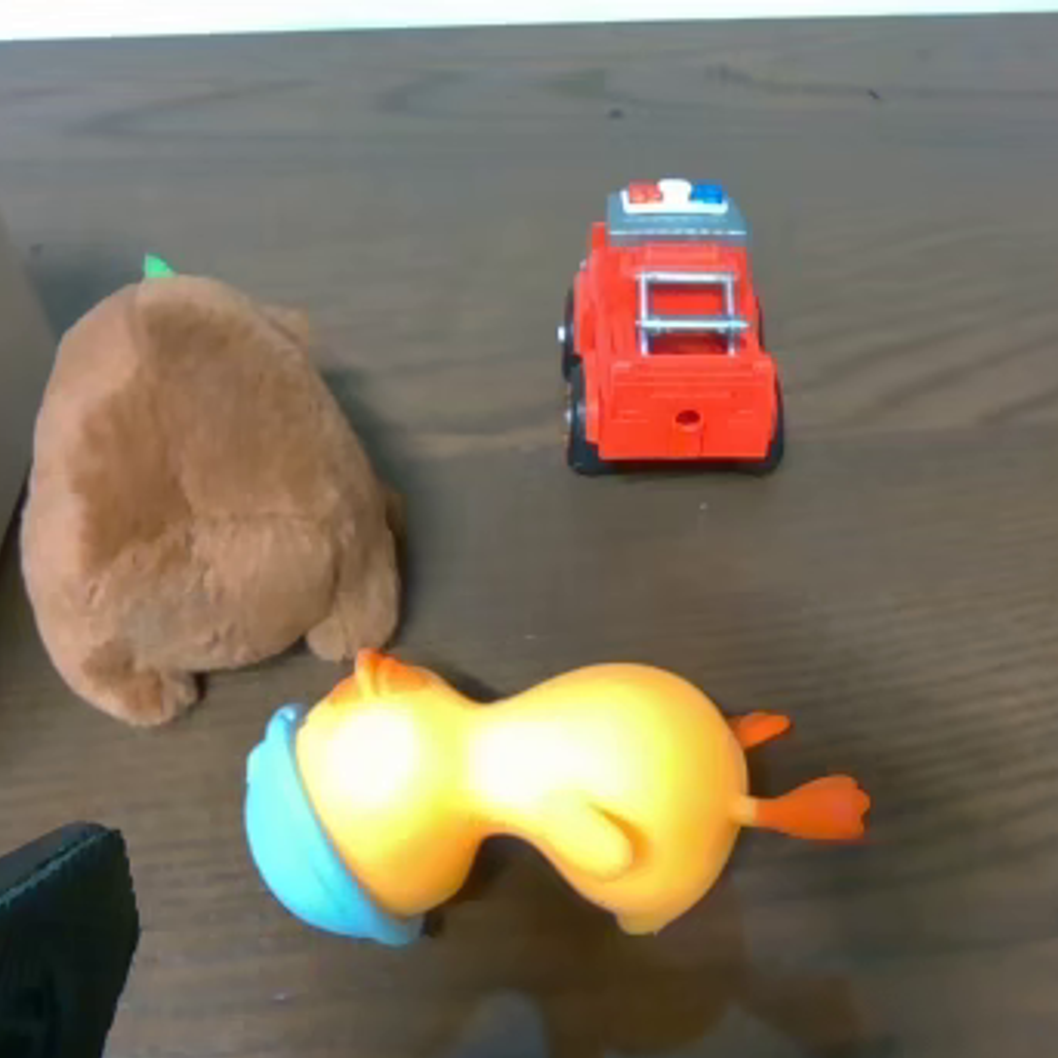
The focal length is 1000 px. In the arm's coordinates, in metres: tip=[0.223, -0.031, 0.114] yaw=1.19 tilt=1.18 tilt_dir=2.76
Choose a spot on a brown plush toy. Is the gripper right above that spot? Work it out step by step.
Brown plush toy: at (211, 519)
Where the gripper would land: below the picture
Offset right in the picture ≈ -0.084 m
Offset up in the picture ≈ 0.114 m
Picture right, in the arm's axes = (cos(yaw), sin(yaw)) = (cos(1.19), sin(1.19)) = (0.372, 0.928)
Picture up, in the arm's axes = (-sin(yaw), cos(yaw)) = (-0.928, 0.372)
Move = offset right × picture right + offset up × picture up = -0.084 × (0.372, 0.928) + 0.114 × (-0.928, 0.372) = (-0.137, -0.036) m
Goal = tip + move = (0.223, -0.031) + (-0.137, -0.036) = (0.086, -0.067) m
Length of the move = √((-0.137)² + (-0.036)²) = 0.142 m
Lined up (within 0.02 m)? 0.142 ≥ 0.02, so no
